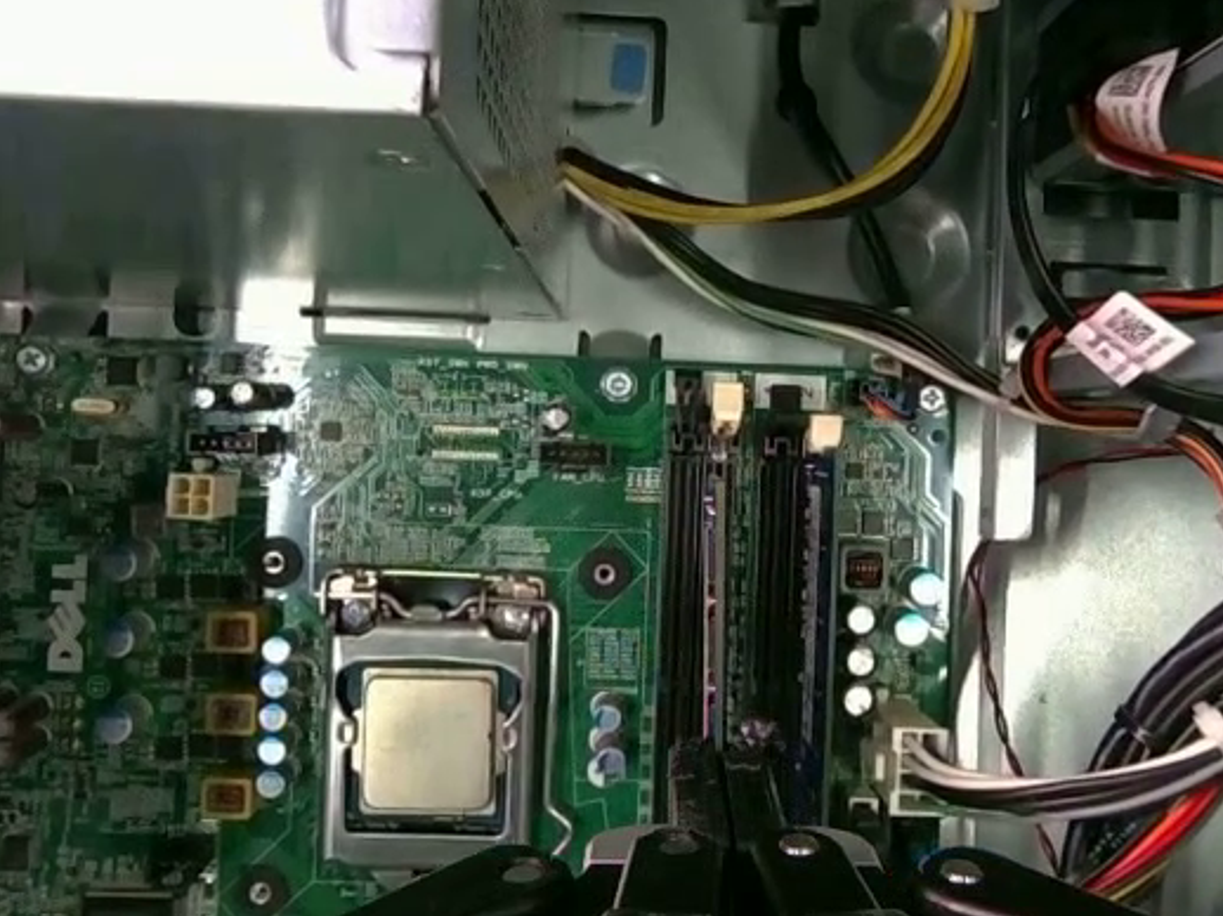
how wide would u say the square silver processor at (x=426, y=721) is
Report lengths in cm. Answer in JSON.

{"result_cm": 3.1}

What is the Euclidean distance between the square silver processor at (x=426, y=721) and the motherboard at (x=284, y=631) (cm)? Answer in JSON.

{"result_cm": 3.8}

